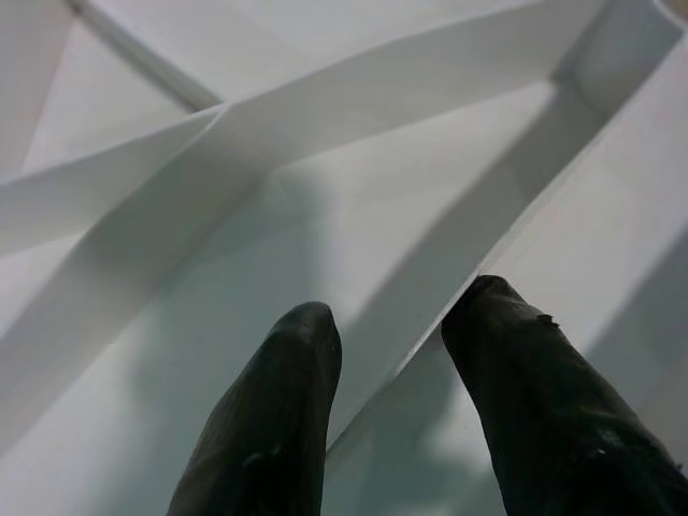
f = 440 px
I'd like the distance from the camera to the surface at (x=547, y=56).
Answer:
5 inches
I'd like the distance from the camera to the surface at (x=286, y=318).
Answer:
3 inches
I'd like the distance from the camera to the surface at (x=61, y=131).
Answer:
6 inches
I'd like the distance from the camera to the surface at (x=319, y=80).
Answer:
5 inches
